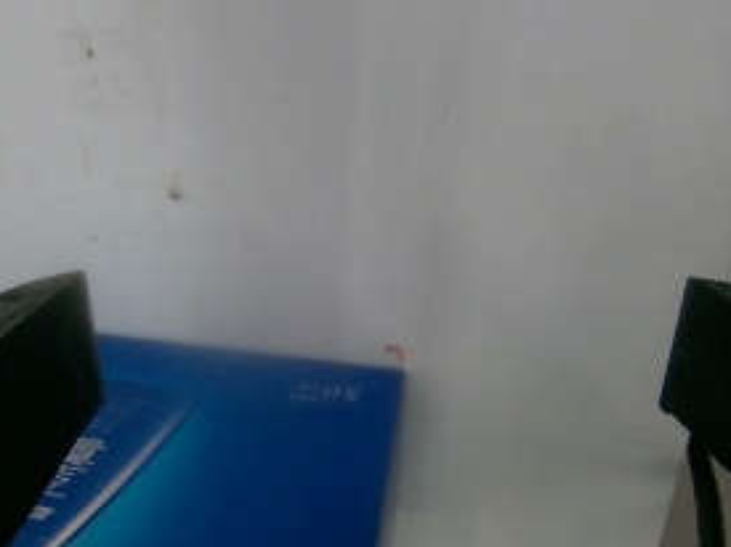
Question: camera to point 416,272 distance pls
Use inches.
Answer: Roughly 11.0 in.

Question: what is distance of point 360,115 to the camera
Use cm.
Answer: That's 25.6 cm.

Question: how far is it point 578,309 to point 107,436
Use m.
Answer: Around 0.219 m.

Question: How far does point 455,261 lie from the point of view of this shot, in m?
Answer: Maybe 0.275 m.

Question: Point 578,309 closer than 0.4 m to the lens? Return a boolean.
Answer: true

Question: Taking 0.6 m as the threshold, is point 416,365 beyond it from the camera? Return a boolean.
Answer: false

